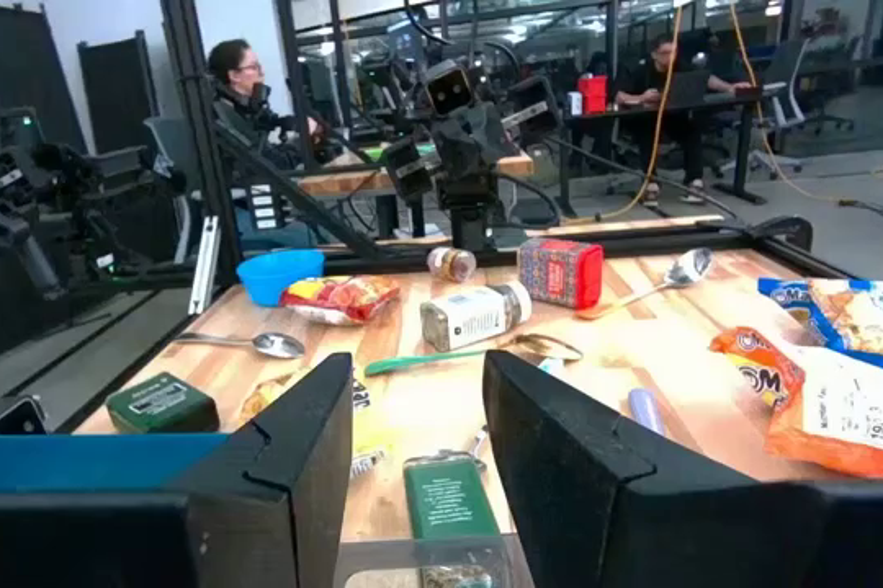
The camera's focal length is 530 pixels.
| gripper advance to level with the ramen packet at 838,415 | 15.5 cm |
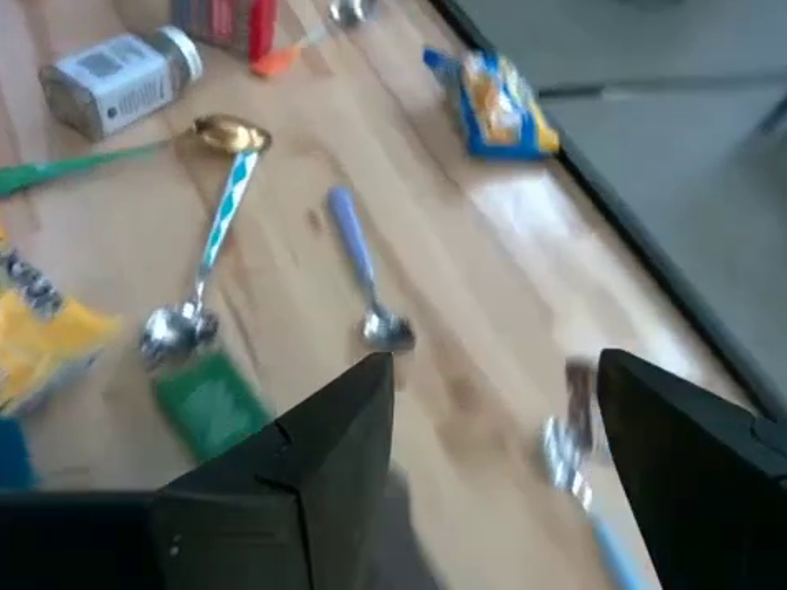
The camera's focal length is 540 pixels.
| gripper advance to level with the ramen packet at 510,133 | 43.7 cm |
